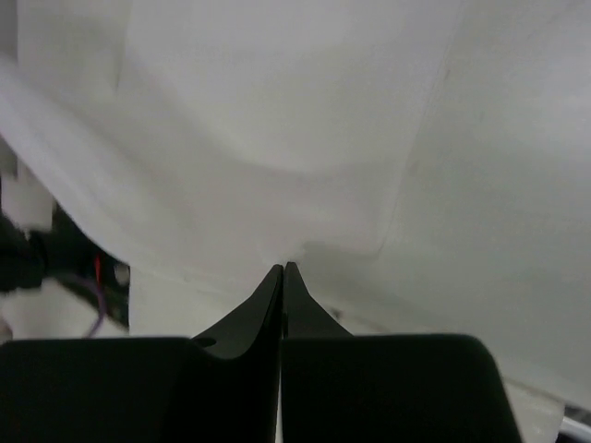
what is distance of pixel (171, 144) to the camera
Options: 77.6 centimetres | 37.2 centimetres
37.2 centimetres
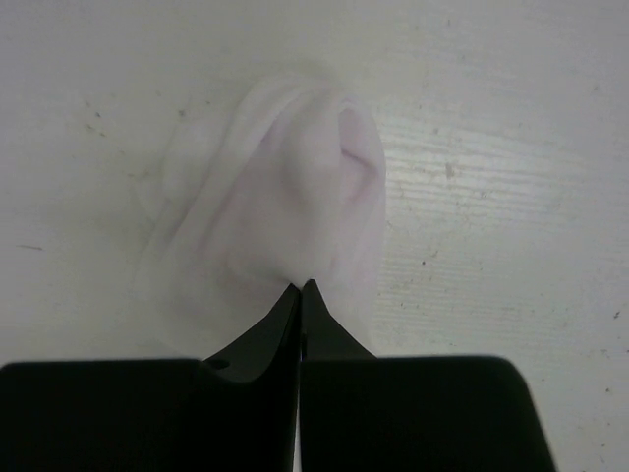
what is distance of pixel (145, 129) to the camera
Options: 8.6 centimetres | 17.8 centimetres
17.8 centimetres
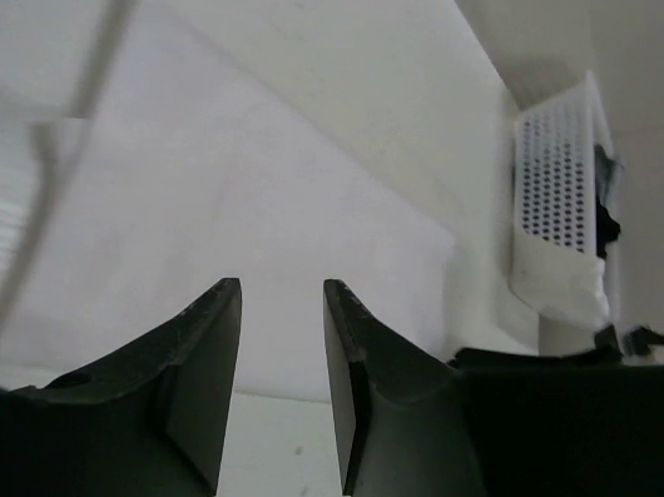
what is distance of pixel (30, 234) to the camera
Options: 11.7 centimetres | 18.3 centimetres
18.3 centimetres
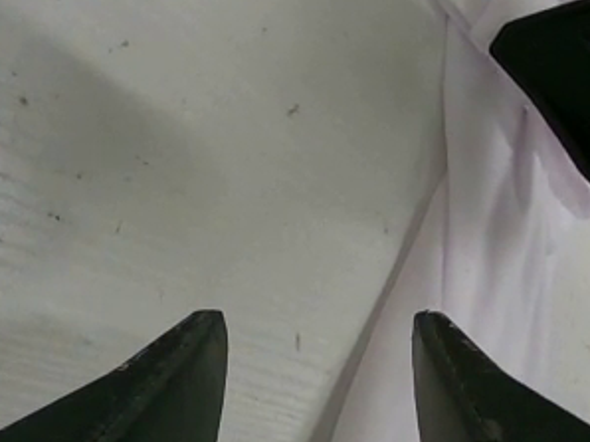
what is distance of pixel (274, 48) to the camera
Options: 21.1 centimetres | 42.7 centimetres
21.1 centimetres
